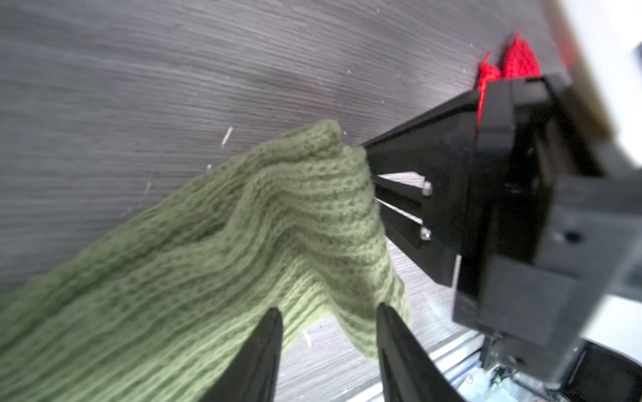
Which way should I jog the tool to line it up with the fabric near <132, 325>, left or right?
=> Left.
